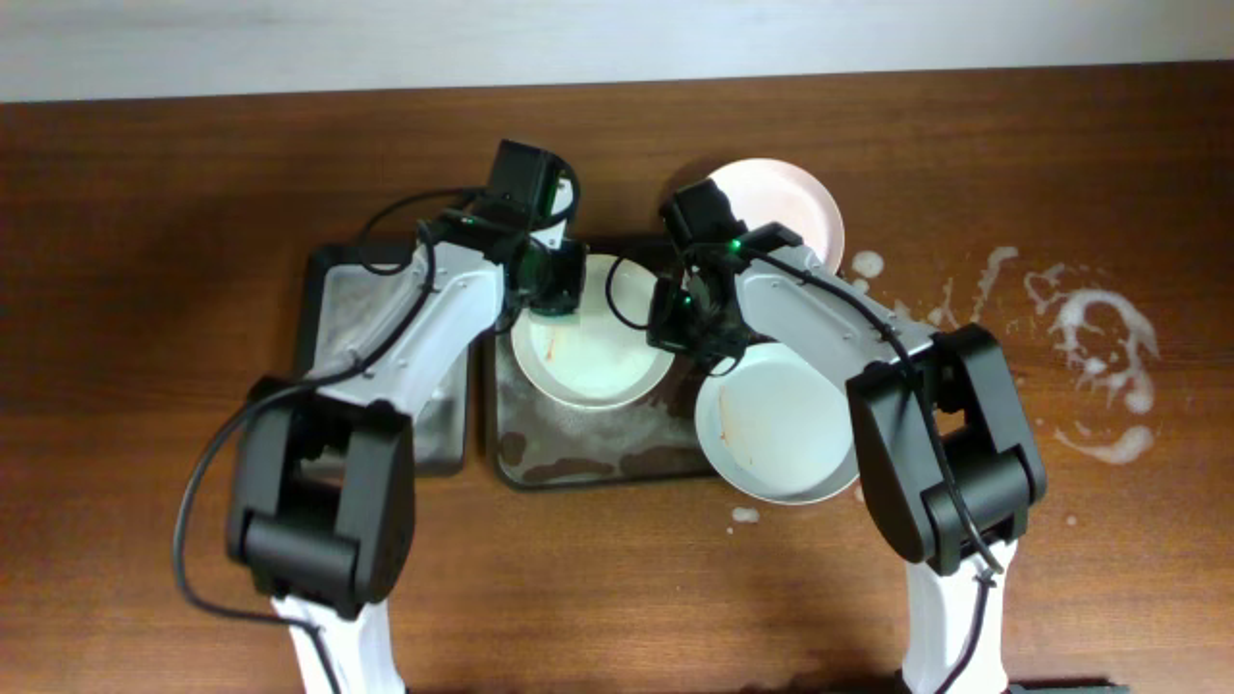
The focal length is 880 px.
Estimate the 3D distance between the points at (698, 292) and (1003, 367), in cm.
27.0
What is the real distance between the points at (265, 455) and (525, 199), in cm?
30.8
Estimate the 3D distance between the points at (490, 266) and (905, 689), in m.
0.465
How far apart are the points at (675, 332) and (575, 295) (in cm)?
10.9
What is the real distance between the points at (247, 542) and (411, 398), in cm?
12.3
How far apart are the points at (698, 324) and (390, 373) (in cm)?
37.0
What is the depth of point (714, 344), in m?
0.861
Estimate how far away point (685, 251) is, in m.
0.793
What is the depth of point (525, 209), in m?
0.708
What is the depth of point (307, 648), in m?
0.569
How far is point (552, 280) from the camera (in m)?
0.816
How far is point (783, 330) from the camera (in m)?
0.654
